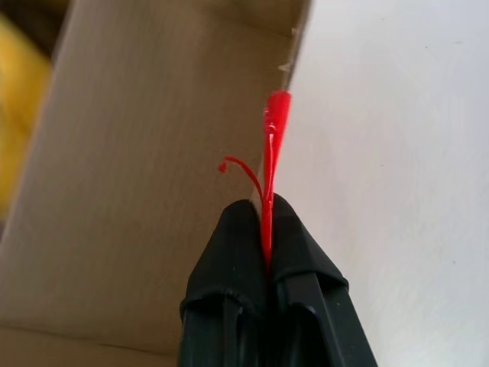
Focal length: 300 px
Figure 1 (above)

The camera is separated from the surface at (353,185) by 21.3cm.
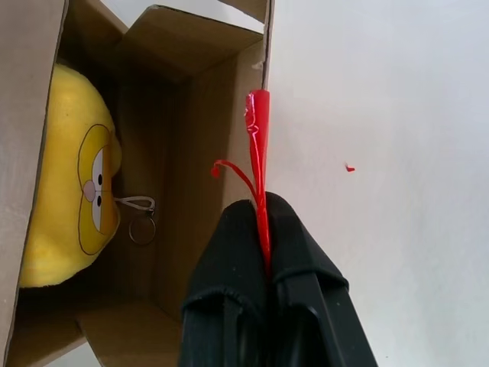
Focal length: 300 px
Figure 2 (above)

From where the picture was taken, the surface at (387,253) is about 21.0cm away.
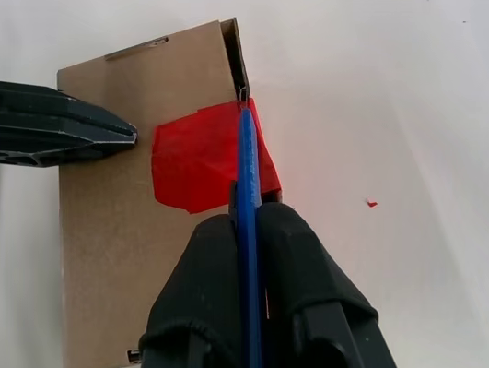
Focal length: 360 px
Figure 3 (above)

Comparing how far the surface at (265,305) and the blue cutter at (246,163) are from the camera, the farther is the blue cutter at (246,163).
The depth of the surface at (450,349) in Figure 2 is 19.4cm.
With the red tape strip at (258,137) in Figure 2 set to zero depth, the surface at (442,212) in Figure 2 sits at 12.8cm.
